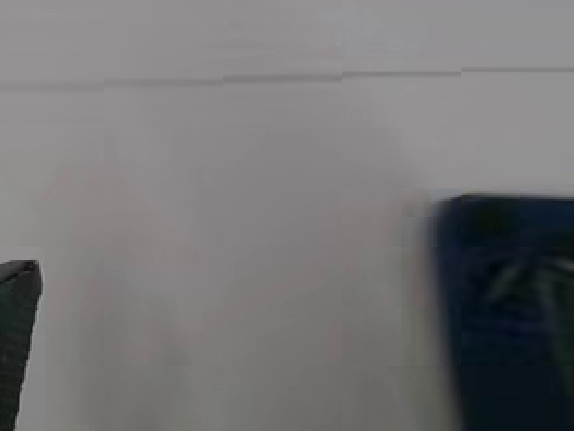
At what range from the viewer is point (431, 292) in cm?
19.7

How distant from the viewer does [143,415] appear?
16.0cm

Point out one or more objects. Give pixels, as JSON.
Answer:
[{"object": "phone", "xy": [519, 350]}]

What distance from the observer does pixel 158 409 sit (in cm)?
16.2

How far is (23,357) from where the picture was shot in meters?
0.093

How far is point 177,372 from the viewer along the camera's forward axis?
168mm

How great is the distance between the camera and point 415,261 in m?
0.202

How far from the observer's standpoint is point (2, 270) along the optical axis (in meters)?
0.091

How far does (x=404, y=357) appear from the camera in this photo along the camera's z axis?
0.601 ft
